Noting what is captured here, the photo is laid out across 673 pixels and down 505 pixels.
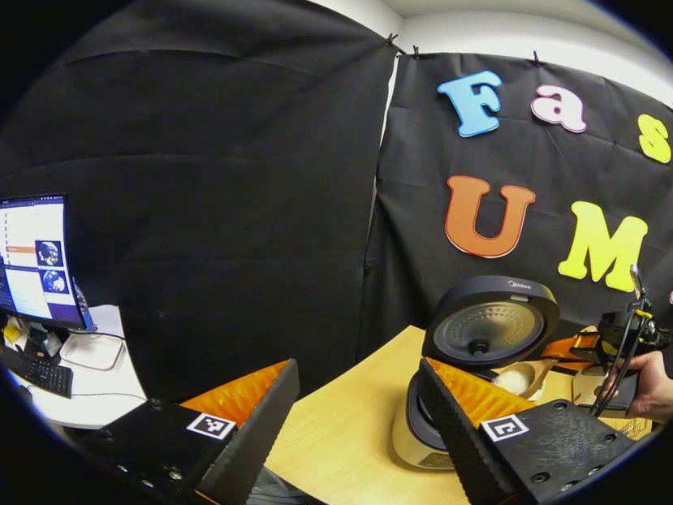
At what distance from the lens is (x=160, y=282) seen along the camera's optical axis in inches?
23.04

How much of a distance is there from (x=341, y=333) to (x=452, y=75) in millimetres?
1401

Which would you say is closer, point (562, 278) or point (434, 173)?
point (562, 278)

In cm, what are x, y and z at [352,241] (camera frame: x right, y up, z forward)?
(6.3, 4.9, 101.4)

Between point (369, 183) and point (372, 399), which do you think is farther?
point (369, 183)

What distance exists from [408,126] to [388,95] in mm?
212

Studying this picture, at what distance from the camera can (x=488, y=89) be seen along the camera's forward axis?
715mm

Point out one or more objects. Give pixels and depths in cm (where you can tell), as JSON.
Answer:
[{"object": "pale wooden table", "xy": [346, 445], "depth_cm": 34.9}, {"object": "lit monitor", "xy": [25, 258]}, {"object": "wooden spoon", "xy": [520, 378]}, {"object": "rice cooker", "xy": [419, 437], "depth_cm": 26.9}, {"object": "keyboard", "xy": [39, 370]}]

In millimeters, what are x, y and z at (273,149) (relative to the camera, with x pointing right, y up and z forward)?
(-199, 349, 711)

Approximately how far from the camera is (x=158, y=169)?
1.685ft

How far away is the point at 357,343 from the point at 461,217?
80.6 centimetres

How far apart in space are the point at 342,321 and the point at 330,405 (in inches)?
24.58

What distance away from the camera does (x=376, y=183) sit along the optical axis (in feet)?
3.377

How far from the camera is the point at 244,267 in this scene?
2.469ft

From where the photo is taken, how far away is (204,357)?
2.293ft

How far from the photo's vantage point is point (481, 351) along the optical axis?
0.385 metres

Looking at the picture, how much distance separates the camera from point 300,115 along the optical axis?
73.0 cm
